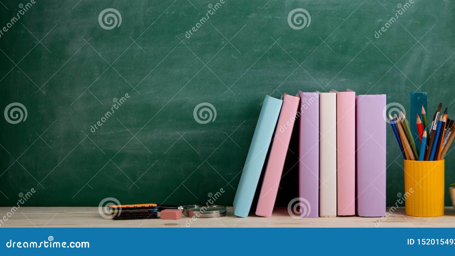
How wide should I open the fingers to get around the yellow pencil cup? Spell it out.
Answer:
seventy millimetres
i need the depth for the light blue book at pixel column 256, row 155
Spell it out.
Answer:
one thousand one hundred twenty-one millimetres
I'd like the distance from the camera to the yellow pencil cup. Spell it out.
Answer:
one thousand one hundred forty-three millimetres
